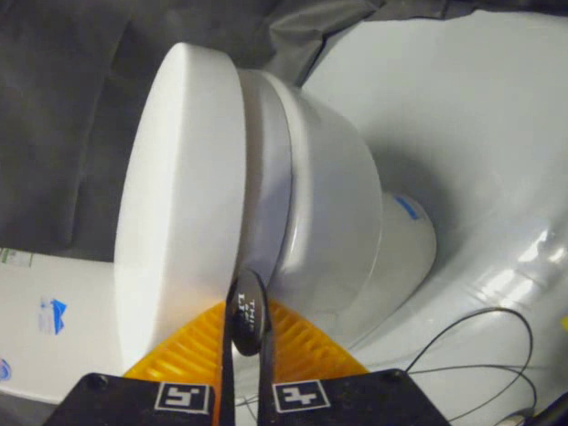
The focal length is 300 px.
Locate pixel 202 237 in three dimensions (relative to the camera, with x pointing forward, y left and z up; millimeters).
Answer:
(107, 30, -11)

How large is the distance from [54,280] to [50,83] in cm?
51.7

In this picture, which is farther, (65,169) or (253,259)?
(65,169)

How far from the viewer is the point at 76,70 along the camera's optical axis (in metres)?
0.480

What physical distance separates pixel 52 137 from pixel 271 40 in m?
0.640

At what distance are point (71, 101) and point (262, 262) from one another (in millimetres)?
723

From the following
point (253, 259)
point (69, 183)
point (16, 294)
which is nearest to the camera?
point (253, 259)

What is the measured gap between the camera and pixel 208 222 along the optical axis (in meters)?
0.107

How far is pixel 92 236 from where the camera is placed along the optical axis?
34.60 inches

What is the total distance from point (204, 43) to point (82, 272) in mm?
655

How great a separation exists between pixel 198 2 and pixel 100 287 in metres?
0.724

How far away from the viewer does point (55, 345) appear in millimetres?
311

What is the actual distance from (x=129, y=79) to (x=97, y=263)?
1.637ft

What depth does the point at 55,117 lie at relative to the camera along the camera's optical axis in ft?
1.738

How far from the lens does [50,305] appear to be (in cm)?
36.4

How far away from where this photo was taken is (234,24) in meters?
0.553

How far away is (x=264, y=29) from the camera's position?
0.586m

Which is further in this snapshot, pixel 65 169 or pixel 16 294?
pixel 65 169

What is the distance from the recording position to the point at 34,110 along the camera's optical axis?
1.571 ft

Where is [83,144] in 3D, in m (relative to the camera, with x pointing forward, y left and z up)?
(0.632, 0.529, 0.198)

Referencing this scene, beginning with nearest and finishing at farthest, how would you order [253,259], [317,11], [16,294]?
[253,259] → [16,294] → [317,11]

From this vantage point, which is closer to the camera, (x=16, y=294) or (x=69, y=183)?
(x=16, y=294)

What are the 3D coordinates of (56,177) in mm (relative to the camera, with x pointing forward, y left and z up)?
(651, 645, 99)
